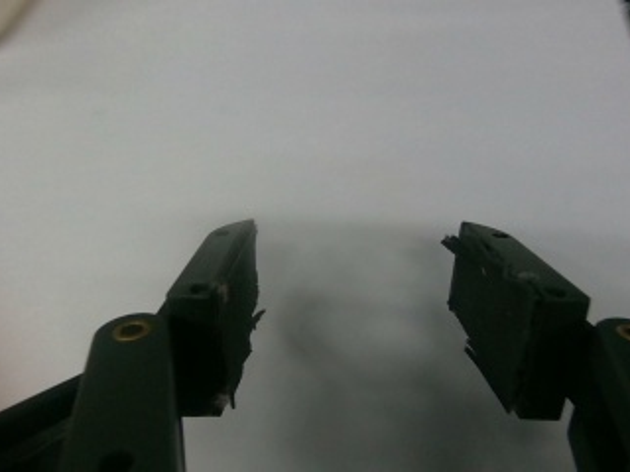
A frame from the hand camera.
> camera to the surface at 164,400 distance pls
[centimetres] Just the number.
5.6
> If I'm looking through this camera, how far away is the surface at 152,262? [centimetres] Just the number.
13.9
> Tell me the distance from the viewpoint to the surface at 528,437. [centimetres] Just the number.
10.9
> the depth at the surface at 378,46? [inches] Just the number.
7.1
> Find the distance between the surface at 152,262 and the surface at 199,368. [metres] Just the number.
0.073
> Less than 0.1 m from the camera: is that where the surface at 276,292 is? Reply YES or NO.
NO.
